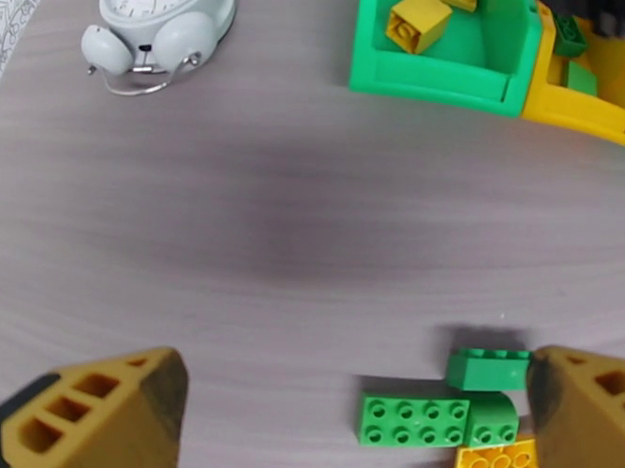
Input: Does a band rising from the image's bottom edge touch the yellow lego at (506, 463) before it touches the yellow studded plastic brick at (418, 21)?
Output: Yes.
Input: With col = 1 - int(2 * x / width), which index would the yellow studded plastic brick at (418, 21) get, column 1 or column 0?
Output: Column 0.
Input: Would telling the robot to swing its gripper leftward in the camera frame send it away from it or toward it, with respect to the yellow studded plastic brick at (418, 21)?
Output: Away from it.
Input: From the camera, which is not to the left of the other, the yellow lego at (506, 463) or the green lego at (392, 422)?
Output: The yellow lego.
